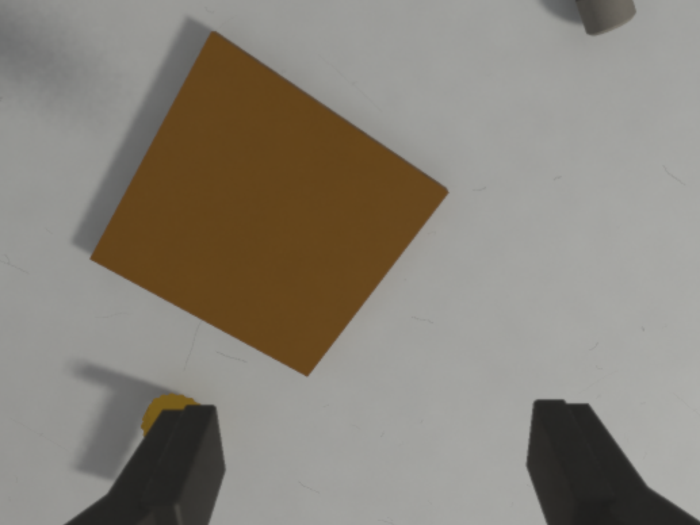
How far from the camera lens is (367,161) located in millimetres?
179

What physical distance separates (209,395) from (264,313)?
4.8cm

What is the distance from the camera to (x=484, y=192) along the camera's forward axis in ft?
0.618

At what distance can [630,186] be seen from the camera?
0.613 ft

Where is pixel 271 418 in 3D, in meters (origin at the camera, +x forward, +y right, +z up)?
(0.229, -0.032, -0.063)

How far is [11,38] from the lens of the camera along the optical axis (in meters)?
0.170

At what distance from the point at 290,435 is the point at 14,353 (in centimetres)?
11.0

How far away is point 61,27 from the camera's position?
169 mm

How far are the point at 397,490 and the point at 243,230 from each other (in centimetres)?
13.5

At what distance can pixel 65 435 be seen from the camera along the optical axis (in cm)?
23.3

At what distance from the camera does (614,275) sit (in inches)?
7.90

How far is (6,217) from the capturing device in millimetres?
194

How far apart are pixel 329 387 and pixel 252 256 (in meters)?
0.064

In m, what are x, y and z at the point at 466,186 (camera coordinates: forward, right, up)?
(0.188, 0.039, 0.026)
